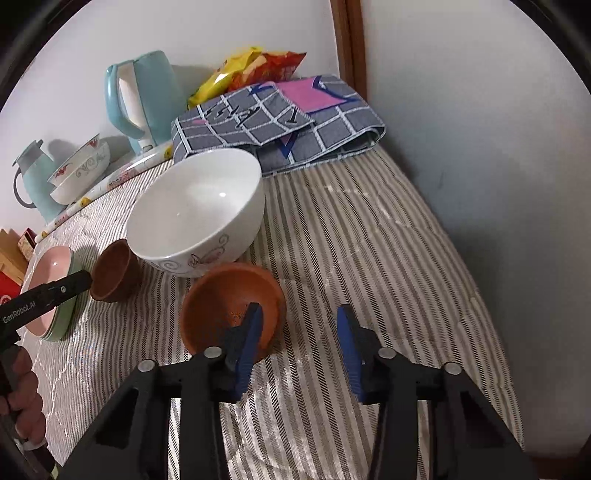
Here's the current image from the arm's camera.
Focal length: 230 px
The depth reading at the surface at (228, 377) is 0.067 m.
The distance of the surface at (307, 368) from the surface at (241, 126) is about 0.281 m.
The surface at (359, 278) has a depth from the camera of 0.165 m.
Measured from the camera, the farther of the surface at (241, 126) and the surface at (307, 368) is the surface at (241, 126).
